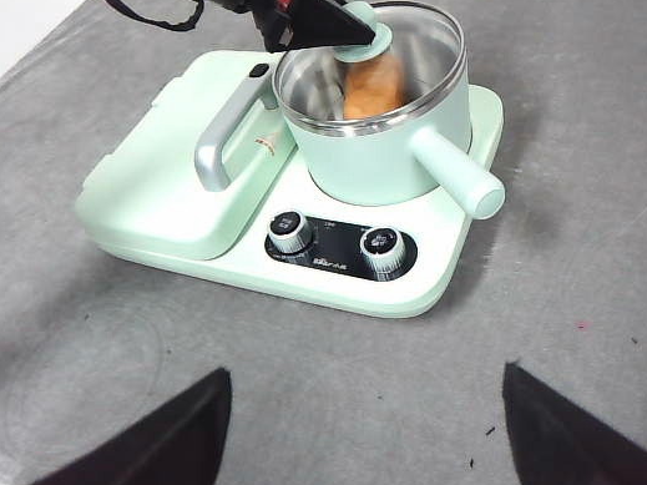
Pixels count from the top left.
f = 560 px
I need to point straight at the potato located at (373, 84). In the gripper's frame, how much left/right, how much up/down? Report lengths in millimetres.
7 mm right, 34 mm up
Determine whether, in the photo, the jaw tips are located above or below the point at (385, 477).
above
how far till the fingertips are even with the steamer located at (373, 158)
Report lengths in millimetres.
~326 mm
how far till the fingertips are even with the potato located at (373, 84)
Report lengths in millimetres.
~355 mm
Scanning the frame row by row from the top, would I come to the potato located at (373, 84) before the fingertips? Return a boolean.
true
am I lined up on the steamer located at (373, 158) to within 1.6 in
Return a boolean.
true
